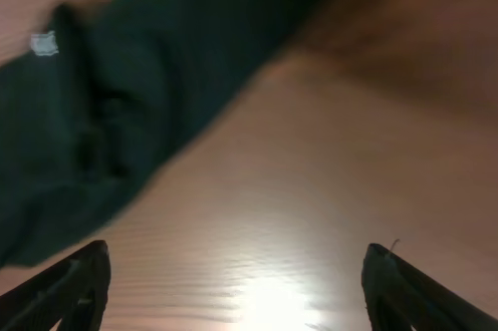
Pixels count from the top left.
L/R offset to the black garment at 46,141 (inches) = 6 to the left
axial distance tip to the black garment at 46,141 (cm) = 18
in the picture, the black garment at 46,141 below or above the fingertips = above
